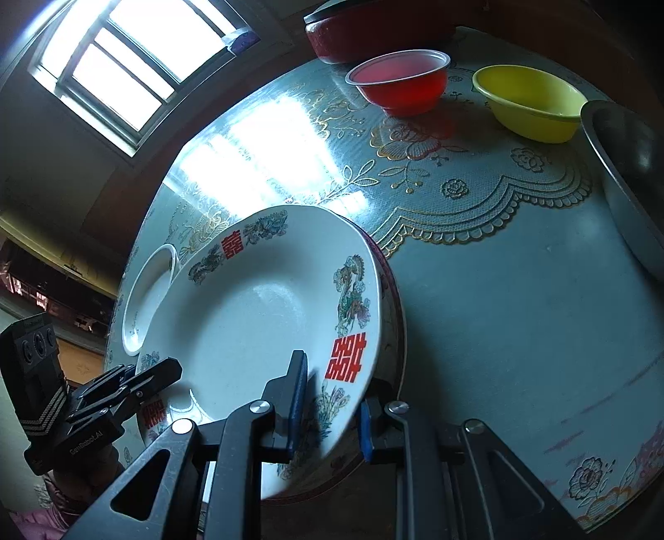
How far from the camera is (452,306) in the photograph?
0.135 metres

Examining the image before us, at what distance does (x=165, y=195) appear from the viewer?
1.691 feet

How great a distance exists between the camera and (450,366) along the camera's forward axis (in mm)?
123

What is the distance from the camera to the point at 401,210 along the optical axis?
0.177m

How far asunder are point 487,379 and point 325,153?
0.255 meters

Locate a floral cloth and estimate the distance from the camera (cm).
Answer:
(477, 207), 14.8 cm

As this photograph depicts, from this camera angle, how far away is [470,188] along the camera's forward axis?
0.156 meters

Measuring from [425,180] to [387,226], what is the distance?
5.3 cm

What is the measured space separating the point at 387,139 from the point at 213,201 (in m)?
0.258

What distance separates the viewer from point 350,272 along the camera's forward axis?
0.126 m

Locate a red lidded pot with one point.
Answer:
(373,25)

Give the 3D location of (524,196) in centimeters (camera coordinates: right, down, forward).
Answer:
(14.0, -6.6, 13.2)

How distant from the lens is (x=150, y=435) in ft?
0.432

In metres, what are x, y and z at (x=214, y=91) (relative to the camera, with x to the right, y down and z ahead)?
(-0.605, -1.071, 0.966)

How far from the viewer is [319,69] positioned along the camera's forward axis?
43.3 centimetres

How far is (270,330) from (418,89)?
0.244 meters

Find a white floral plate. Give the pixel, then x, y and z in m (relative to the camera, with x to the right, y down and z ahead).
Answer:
(145, 299), at (-0.270, 0.015, 0.311)

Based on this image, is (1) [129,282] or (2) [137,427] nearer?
(2) [137,427]

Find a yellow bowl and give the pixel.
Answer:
(530,101)

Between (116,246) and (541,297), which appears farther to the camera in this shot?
(116,246)

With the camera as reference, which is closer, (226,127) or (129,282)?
(129,282)

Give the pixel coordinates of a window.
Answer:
(124,54)

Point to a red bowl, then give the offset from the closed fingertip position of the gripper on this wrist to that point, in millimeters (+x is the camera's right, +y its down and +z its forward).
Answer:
[400, 81], offset (65, -222, 35)
